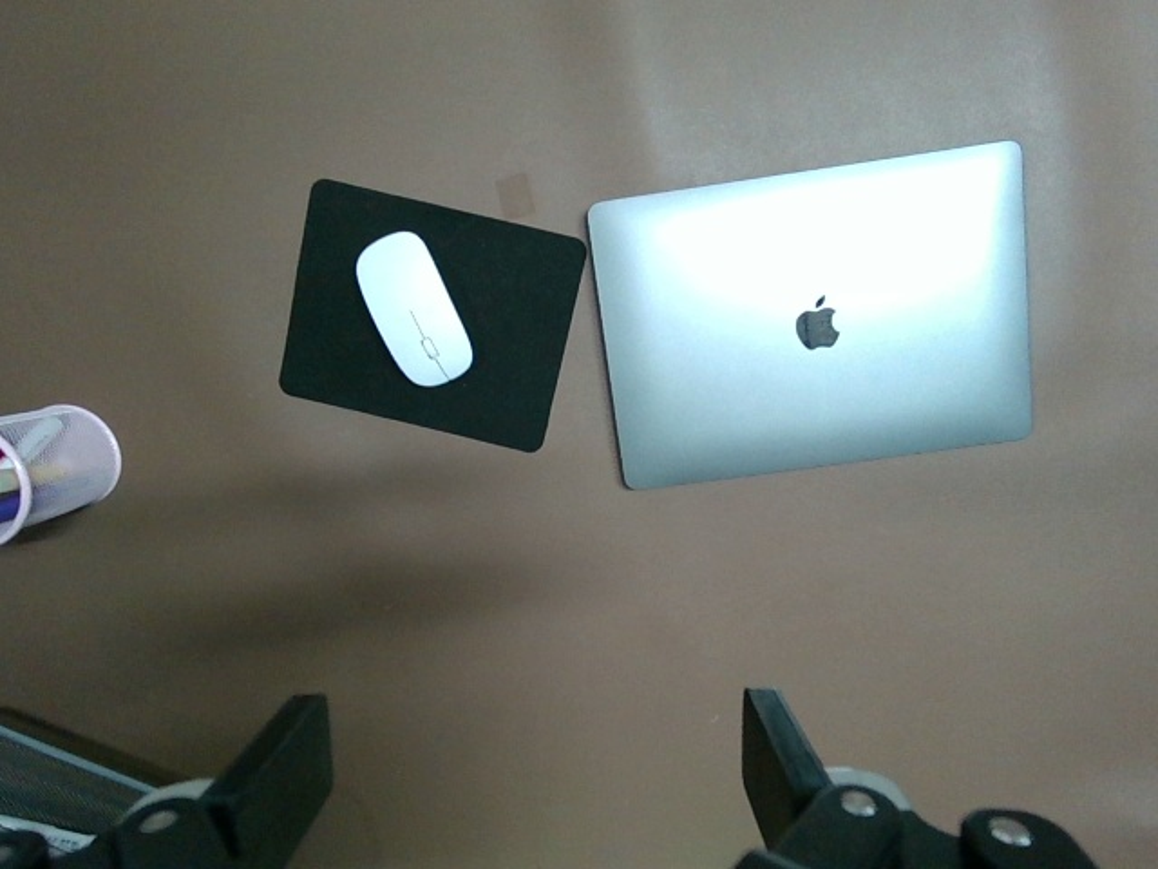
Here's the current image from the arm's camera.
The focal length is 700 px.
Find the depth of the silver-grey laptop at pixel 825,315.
49.9 centimeters
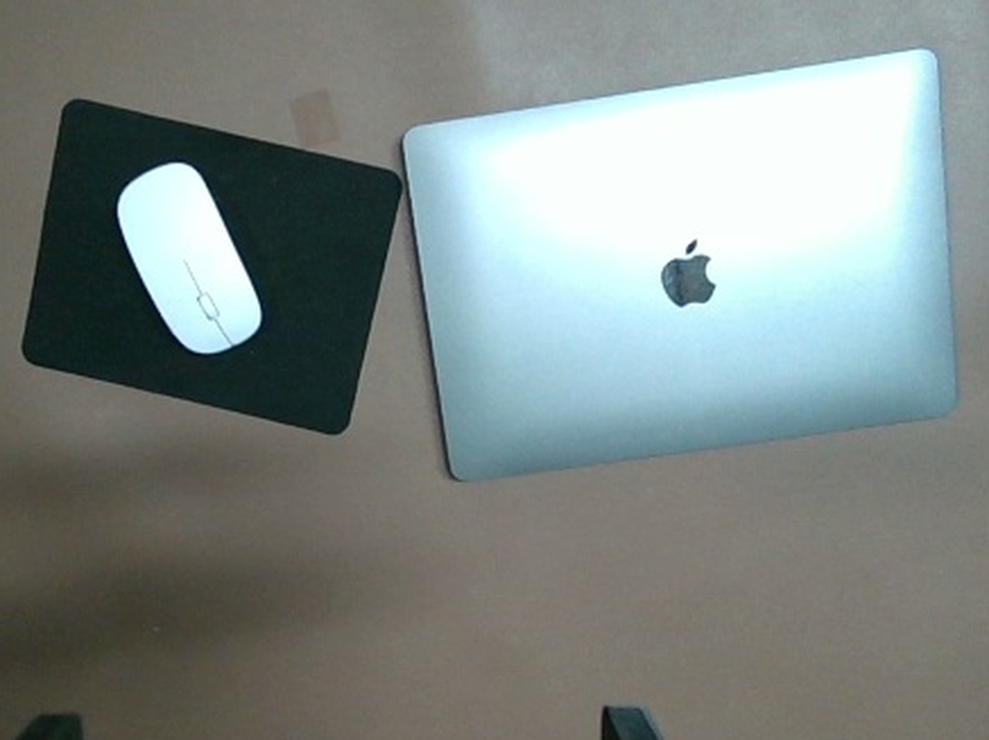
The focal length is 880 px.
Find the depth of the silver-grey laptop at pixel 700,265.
50.4 centimeters
